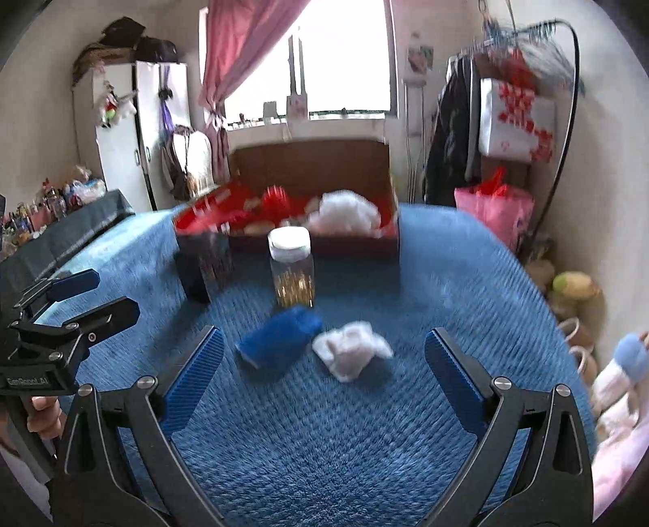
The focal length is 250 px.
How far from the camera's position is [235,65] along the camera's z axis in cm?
158.6

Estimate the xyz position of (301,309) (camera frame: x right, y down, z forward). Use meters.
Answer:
(-0.021, 0.050, 0.244)

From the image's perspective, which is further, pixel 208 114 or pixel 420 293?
pixel 208 114

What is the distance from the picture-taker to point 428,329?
0.740 feet

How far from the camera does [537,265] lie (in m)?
0.682

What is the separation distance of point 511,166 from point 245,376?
122.3 cm

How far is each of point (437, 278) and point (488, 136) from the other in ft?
2.781

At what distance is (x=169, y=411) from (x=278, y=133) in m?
2.175

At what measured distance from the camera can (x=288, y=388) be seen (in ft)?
0.601

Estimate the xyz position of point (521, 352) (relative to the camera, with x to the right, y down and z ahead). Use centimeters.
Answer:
(19.9, 9.3, 17.8)

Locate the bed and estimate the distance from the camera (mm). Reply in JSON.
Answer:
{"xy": [325, 438], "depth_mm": 144}

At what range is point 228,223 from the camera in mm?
411

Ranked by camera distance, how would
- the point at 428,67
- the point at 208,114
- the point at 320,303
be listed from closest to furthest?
the point at 320,303 → the point at 428,67 → the point at 208,114

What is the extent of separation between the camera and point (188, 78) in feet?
5.479

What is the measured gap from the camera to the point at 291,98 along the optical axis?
1.783 meters

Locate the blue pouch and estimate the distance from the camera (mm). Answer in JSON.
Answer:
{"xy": [280, 341], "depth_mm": 213}

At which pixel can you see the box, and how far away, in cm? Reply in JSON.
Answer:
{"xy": [308, 170], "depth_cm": 54.0}

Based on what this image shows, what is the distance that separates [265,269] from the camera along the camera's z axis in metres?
0.330

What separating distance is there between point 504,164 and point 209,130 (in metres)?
2.296

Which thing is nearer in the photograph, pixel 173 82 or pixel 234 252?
pixel 234 252

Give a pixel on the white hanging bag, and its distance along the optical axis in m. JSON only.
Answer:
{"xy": [515, 122], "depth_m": 0.639}
